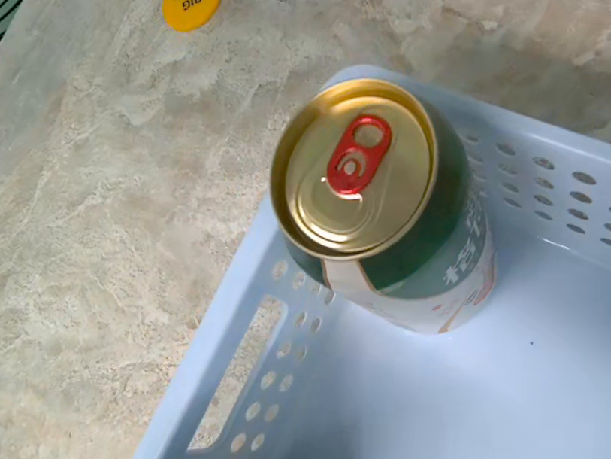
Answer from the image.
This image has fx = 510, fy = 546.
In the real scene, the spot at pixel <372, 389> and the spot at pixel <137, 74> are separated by 293 millimeters, point to point.
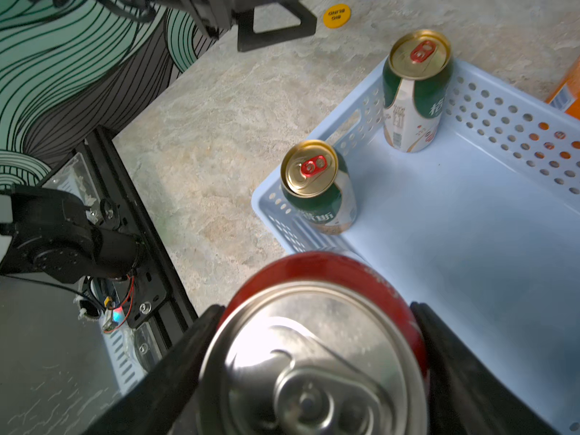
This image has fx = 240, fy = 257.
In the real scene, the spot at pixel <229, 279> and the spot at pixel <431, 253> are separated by 260 millimeters, point to point.
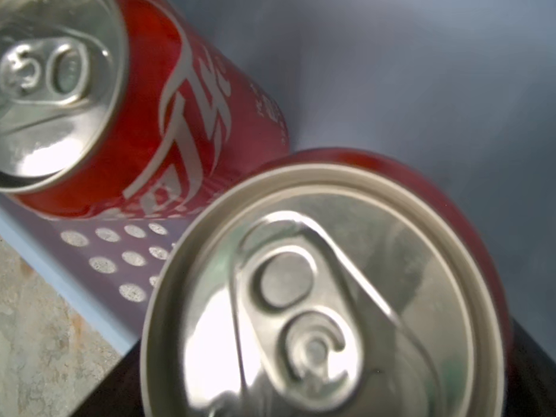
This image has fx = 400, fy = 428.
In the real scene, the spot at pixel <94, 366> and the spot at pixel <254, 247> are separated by 192 millimeters, point to point.
